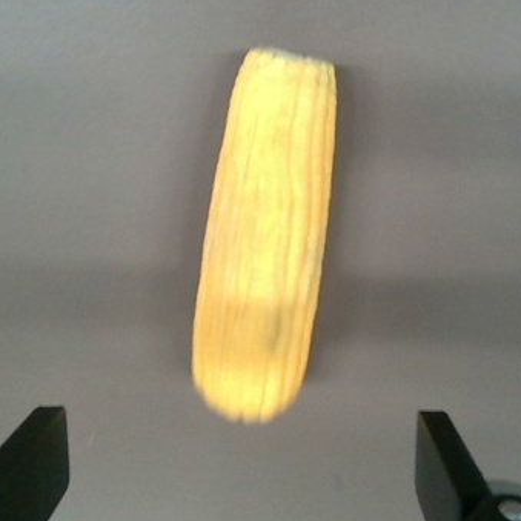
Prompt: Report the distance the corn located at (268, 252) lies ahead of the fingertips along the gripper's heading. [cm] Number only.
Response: 6.9

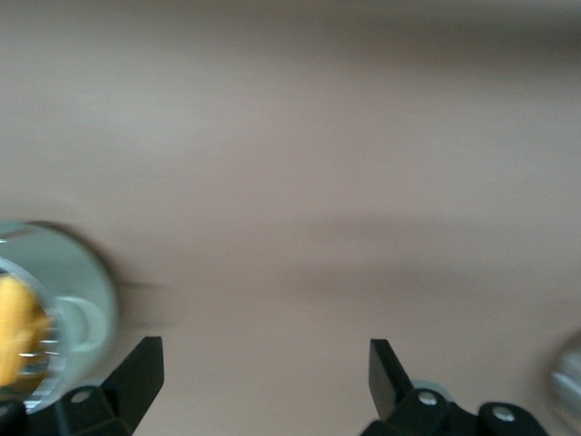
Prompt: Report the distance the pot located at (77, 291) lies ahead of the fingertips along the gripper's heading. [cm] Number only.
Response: 28.7

